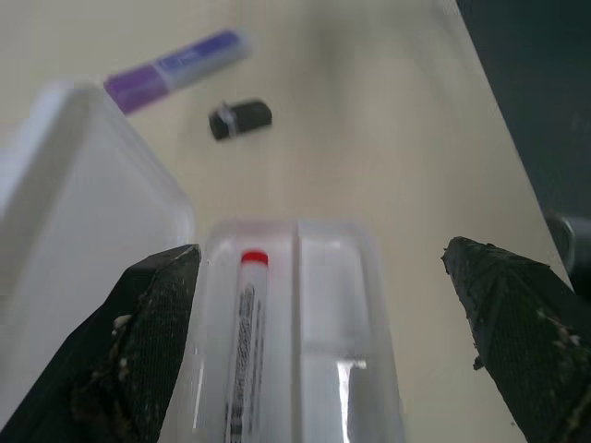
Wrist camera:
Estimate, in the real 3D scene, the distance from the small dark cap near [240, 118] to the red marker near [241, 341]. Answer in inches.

roughly 5.4 in

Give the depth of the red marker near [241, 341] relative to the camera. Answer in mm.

roughly 164 mm

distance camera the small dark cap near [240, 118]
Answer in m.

roughly 0.231 m

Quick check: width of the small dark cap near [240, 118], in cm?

roughly 1.9 cm

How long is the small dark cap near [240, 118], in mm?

roughly 39 mm

